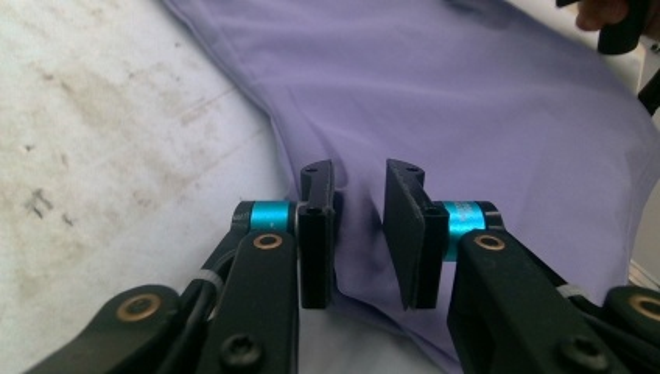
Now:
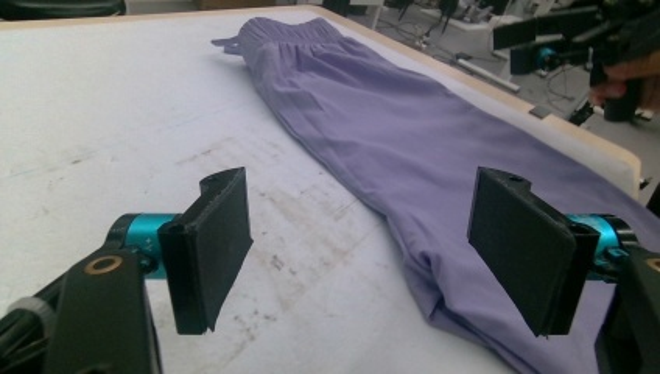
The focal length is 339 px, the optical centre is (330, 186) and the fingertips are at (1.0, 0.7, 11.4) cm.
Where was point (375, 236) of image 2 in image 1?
[251, 150]
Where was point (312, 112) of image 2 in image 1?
out of view
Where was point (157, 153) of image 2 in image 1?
out of view
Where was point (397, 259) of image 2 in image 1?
[279, 189]
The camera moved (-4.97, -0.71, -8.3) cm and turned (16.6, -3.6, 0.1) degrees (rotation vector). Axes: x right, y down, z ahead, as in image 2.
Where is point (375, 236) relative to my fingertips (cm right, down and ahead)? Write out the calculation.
Match in image 1: (251, 150)
Lens distortion: small
Corrected for the turn = (251, 150) rotated by (-16.6, 3.6, -0.1) degrees = (273, 249)
Disparity in x = 273 − 375 = -102 px
Pixels from centre = 273 − 330 = -57 px
Depth = (focal length × move right − pixels from centre × move ahead) ÷ disparity = (339 × (-4.97) − (-57) × (-8.3)) ÷ (-102) = (-1684.83 − 473.1) ÷ (-102) = -2157.93 ÷ (-102) = 21.2 cm
Right of the camera = (x − centre x) × depth ÷ focal length = (375 − 330) × 21.2 ÷ 339 = 2.8 cm
Down from the camera = (y − centre y) × depth ÷ focal length = (236 − 186) × 21.2 ÷ 339 = 3.1 cm
Offset = (right, down, depth) − fingertips = (2.8, 3.1, 21.2) − (1.0, 0.7, 11.4) = (1.8, 2.4, 9.8) cm
If I closed now, would that point be between the fingertips? no
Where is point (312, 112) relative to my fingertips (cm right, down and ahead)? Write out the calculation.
Match in image 1: out of view, so can't triangulate
Depth ≈ 27.5 cm
Right of the camera = (x − centre x) × depth ÷ focal length = (312 − 330) × 27.5 ÷ 339 = -1.5 cm
Down from the camera = (y − centre y) × depth ÷ focal length = (112 − 186) × 27.5 ÷ 339 = -6.0 cm
Offset = (right, down, depth) − fingertips = (-1.5, -6.0, 27.5) − (1.0, 0.7, 11.4) = (-2.5, -6.7, 16.1) cm
If I closed now, would that point be between the fingertips? no
